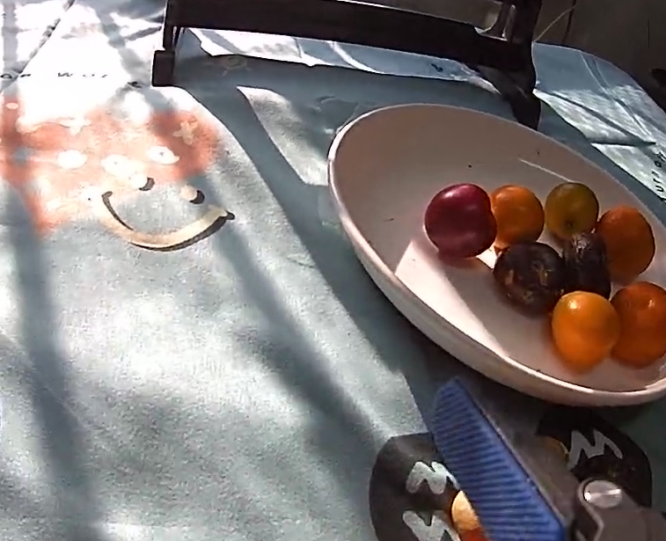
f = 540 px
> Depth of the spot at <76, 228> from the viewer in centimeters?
about 25.2 cm
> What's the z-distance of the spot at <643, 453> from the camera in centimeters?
about 23.2 cm
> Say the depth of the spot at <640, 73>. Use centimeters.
about 122.0 cm
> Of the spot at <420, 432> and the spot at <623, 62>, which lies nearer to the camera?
the spot at <420, 432>
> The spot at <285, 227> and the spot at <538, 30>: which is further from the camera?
the spot at <538, 30>
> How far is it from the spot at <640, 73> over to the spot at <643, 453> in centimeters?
about 134.2 cm
